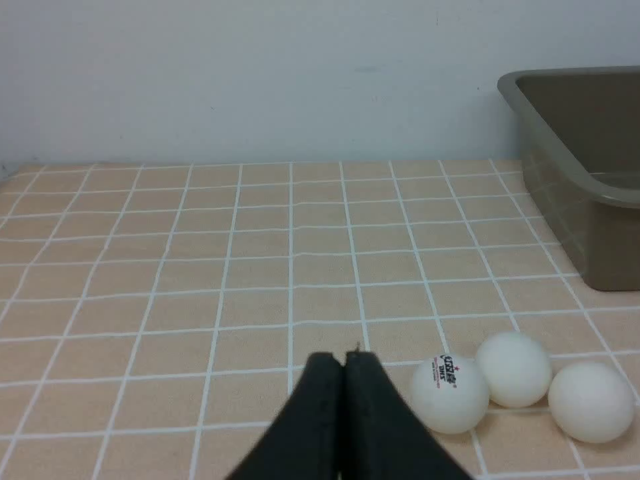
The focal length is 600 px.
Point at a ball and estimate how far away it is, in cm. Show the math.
Pixel: (590, 395)
Edge pixels: (551, 412), (631, 392)
Apparent size = sqrt((631 - 551)^2 + (412 - 392)^2) = 82 px
Actual size ≈ 3.8 cm
Distance from the camera = focal length * actual size / apparent size = 600 * 3.8 / 82 = 27.8 cm
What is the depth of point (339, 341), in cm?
36.7
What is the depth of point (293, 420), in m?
0.089
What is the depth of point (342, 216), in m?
0.492
